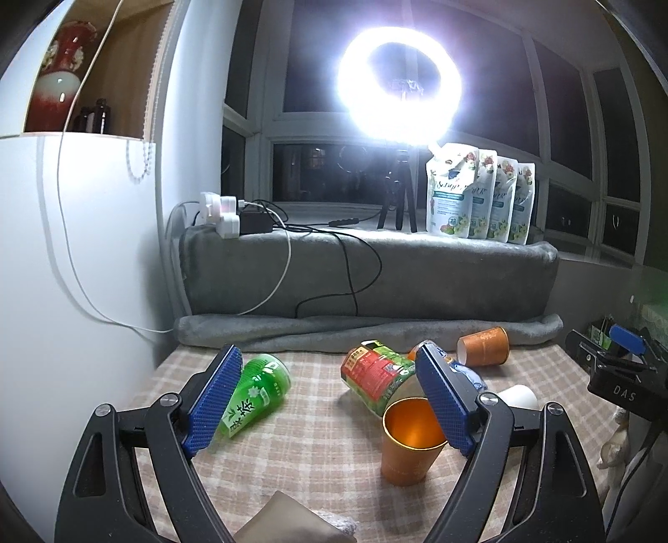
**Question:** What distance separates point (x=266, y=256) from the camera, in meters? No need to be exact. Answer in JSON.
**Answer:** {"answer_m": 0.44}

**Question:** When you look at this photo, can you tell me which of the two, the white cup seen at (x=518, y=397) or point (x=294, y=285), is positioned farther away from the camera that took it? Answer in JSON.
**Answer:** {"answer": "point (x=294, y=285)"}

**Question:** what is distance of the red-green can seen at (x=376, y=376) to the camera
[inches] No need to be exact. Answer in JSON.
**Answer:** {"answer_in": 11}

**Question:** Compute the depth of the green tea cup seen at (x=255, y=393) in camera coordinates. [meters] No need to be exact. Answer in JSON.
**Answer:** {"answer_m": 0.28}

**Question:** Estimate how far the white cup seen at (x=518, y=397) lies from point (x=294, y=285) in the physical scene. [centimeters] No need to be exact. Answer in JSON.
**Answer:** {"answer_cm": 40}

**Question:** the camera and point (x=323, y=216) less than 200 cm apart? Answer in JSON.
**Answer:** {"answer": true}

